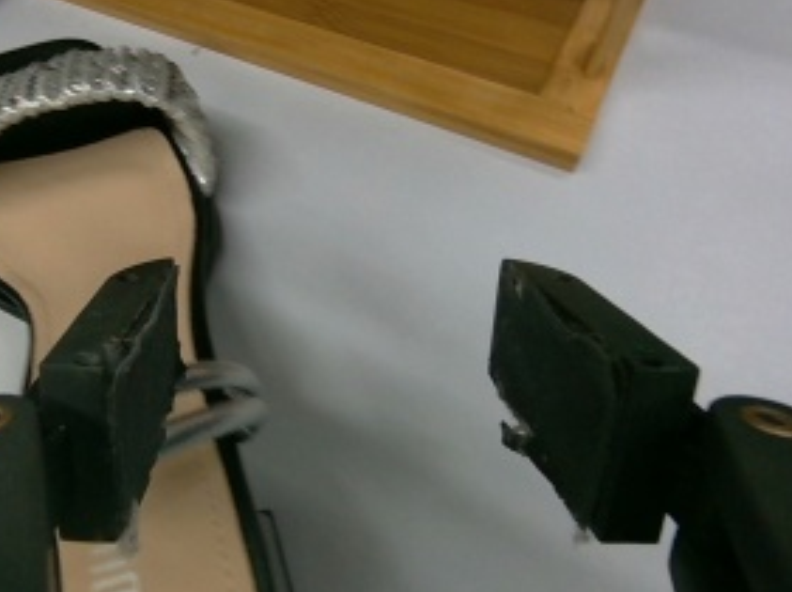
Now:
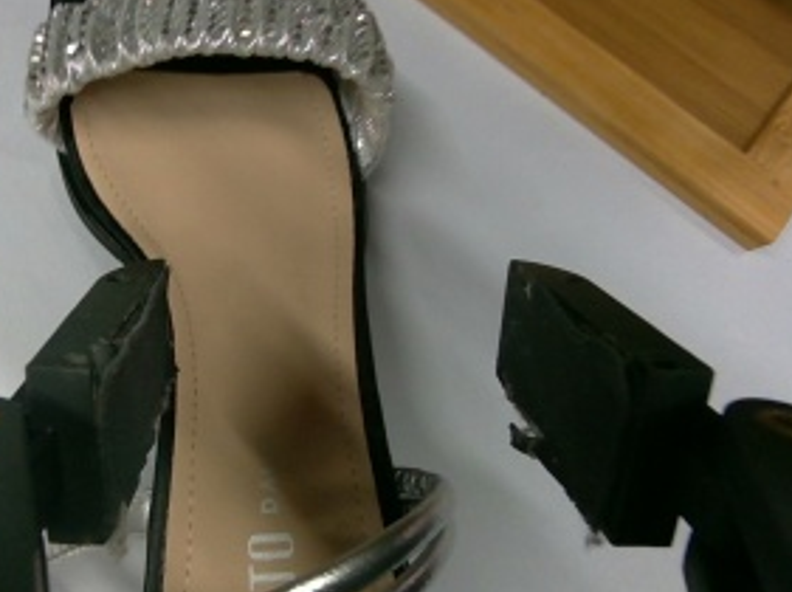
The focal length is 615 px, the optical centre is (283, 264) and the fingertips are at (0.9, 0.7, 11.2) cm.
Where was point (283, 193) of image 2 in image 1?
[135, 220]
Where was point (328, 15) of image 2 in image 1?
[121, 64]
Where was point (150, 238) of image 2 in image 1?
[30, 285]
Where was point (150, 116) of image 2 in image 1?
[20, 191]
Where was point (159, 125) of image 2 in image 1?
[28, 196]
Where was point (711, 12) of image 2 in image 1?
[484, 5]
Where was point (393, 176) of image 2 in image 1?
[239, 192]
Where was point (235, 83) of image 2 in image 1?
[87, 151]
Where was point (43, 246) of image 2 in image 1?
out of view
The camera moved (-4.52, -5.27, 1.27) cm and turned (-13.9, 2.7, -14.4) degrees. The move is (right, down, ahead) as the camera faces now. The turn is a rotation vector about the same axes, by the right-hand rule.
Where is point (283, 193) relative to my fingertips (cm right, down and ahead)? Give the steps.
In image 1: (135, 220)
Lens distortion: small
With the camera's turn undone = (135, 220) rotated by (13.9, -2.7, 14.4) degrees = (131, 22)
Disparity in y = 22 - 193 = -171 px
Pixels from centre = 22 - 264 = -242 px
Depth = (focal length · move down - pixels from centre · move ahead) / disparity = (615 · (-5.27) - (-242) · 1.27) / (-171) = (-3241.05 - (-307.34)) / (-171) = -2933.71 / (-171) = 17.2 cm
Right of the camera = (x - centre x) · depth / focal length = (283 - 283) · 17.2 / 615 = 0.0 cm
Down from the camera = (y - centre y) · depth / focal length = (193 - 264) · 17.2 / 615 = -2.0 cm
From the fingertips = (right, down, depth) - fingertips = (0.0, -2.0, 17.2) - (0.9, 0.7, 11.2) = (-0.9, -2.7, 6.0) cm
Between the fingers? no
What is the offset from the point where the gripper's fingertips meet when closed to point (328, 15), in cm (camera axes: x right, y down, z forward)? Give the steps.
In image 1: (121, 64)
Lens distortion: small
With the camera's turn undone = (121, 64) rotated by (13.9, -2.7, 14.4) degrees = (150, -167)
Disparity in y = -167 - 15 = -182 px
Pixels from centre = -167 - 264 = -431 px
Depth = (focal length · move down - pixels from centre · move ahead) / disparity = (615 · (-5.27) - (-431) · 1.27) / (-182) = (-3241.05 - (-547.37)) / (-182) = -2693.68 / (-182) = 14.8 cm
Right of the camera = (x - centre x) · depth / focal length = (328 - 283) · 14.8 / 615 = 1.1 cm
Down from the camera = (y - centre y) · depth / focal length = (15 - 264) · 14.8 / 615 = -6.0 cm
From the fingertips = (right, down, depth) - fingertips = (1.1, -6.0, 14.8) - (0.9, 0.7, 11.2) = (0.2, -6.7, 3.6) cm
Between the fingers? no
